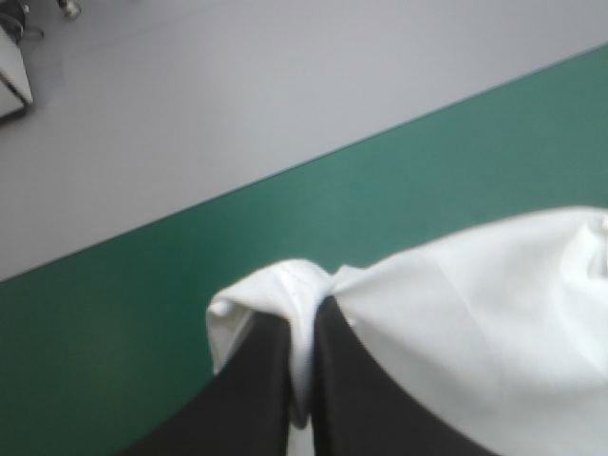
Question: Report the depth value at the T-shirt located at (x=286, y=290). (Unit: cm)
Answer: 10.4

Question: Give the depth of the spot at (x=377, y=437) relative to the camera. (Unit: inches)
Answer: 2.4

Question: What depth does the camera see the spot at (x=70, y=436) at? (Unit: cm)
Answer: 42.5

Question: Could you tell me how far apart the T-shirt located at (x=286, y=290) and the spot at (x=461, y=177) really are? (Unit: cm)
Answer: 44.0

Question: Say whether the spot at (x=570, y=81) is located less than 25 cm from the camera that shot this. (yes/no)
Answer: No

